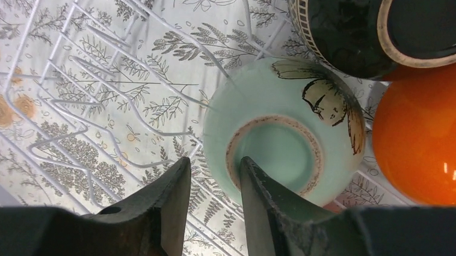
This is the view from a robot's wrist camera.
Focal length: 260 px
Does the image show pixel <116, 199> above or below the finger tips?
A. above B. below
B. below

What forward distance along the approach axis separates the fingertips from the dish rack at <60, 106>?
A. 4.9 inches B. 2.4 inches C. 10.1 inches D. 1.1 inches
A. 4.9 inches

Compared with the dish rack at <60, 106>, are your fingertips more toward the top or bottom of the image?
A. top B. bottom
B. bottom

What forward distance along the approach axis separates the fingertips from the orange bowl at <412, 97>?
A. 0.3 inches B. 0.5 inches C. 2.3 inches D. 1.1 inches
D. 1.1 inches

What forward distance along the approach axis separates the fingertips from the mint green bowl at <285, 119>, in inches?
0.7 inches.

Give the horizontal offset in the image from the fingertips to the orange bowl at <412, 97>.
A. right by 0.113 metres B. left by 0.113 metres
A. right by 0.113 metres

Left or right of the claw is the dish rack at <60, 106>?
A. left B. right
A. left

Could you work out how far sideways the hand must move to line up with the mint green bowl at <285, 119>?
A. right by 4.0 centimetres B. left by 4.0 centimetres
A. right by 4.0 centimetres

